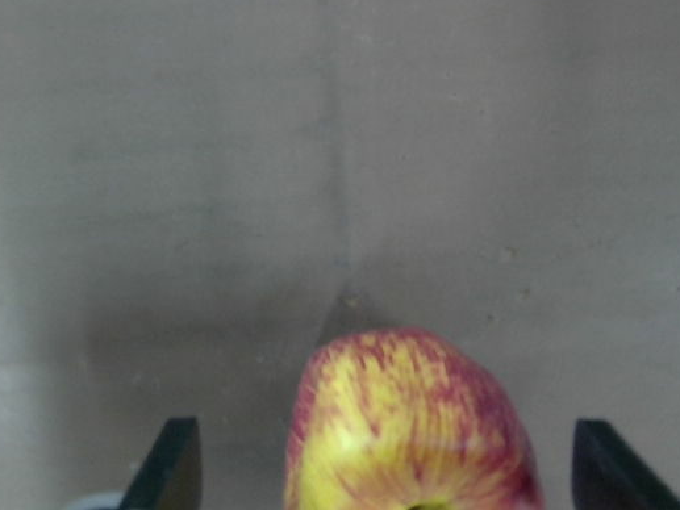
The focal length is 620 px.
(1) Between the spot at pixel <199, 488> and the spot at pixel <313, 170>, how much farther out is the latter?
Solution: 42 mm
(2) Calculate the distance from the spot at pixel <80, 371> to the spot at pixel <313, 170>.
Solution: 97 mm
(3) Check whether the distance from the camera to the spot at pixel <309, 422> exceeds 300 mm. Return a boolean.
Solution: False
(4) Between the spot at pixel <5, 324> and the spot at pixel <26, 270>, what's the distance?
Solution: 19 mm
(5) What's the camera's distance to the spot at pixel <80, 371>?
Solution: 194 mm
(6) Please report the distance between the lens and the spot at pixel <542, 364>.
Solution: 196 mm
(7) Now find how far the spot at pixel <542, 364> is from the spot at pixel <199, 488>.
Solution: 113 mm
